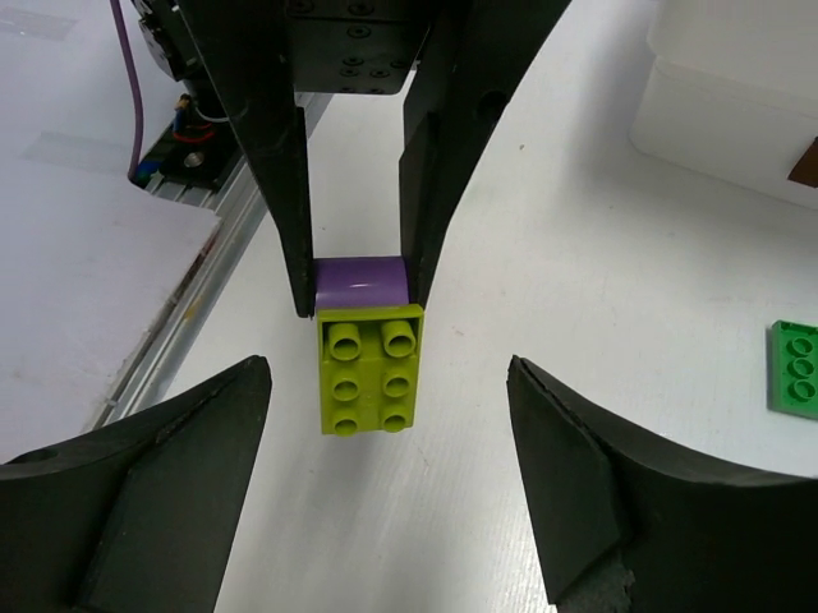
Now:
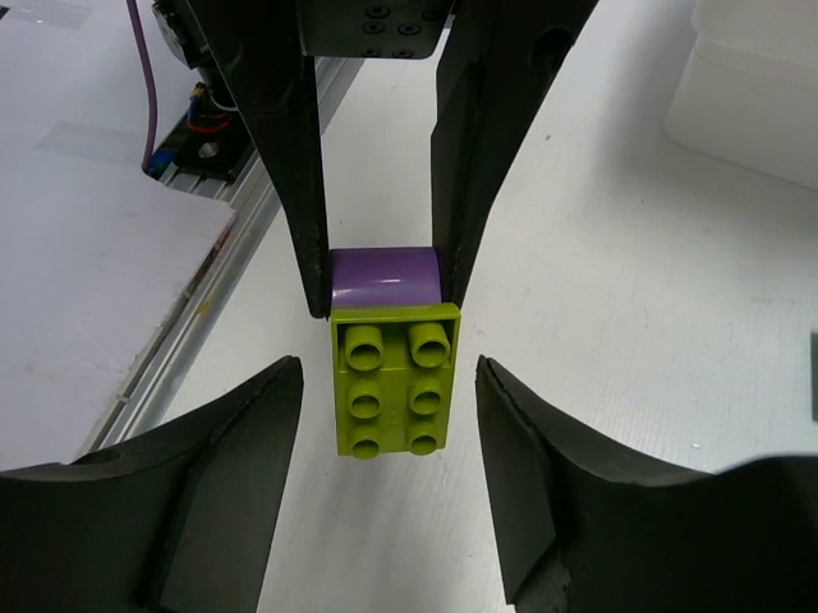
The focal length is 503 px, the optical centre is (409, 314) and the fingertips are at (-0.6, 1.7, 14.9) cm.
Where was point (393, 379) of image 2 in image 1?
[368, 367]
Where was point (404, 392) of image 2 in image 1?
[378, 378]
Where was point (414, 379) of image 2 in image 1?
[386, 368]
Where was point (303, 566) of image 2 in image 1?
[289, 559]
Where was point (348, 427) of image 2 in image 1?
[331, 409]
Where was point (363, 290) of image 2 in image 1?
[343, 293]
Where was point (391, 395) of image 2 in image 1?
[367, 381]
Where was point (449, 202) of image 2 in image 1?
[414, 220]
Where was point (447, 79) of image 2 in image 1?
[412, 117]
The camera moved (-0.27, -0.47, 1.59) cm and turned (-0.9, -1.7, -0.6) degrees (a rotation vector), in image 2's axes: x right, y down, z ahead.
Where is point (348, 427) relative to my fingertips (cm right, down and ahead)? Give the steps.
In image 1: (331, 409)
Lens distortion: small
Corrected for the turn = (331, 409) rotated by (0.9, 1.7, 0.6) degrees = (345, 400)
Disparity in y = 400 - 427 = -27 px
Pixels from centre = 400 - 314 = 86 px
Depth = (focal length * move down - pixels from centre * move ahead) / disparity = (503 * (-0.47) - 86 * 1.59) / (-27) = (-236.41 - 136.74) / (-27) = -373.15 / (-27) = 13.8 cm
Right of the camera = (x - centre x) * depth / focal length = (348 - 409) * 13.8 / 503 = -1.7 cm
Down from the camera = (y - centre y) * depth / focal length = (427 - 314) * 13.8 / 503 = 3.1 cm
From the fingertips = (right, down, depth) - fingertips = (-1.7, 3.1, 13.8) - (-0.6, 1.7, 14.9) = (-1.1, 1.4, -1.1) cm
Would the fingertips close on that exact spot? yes
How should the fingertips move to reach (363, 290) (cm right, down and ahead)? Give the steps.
In image 1: (343, 293)
Lens distortion: too large to triangulate
Depth: about 13.8 cm
Right of the camera = (x - centre x) * depth / focal length = (363 - 409) * 13.8 / 503 = -1.3 cm
Down from the camera = (y - centre y) * depth / focal length = (290 - 314) * 13.8 / 503 = -0.7 cm
From the fingertips = (right, down, depth) - fingertips = (-1.3, -0.7, 13.8) - (-0.6, 1.7, 14.9) = (-0.7, -2.4, -1.1) cm
Would the fingertips close on that exact spot? no
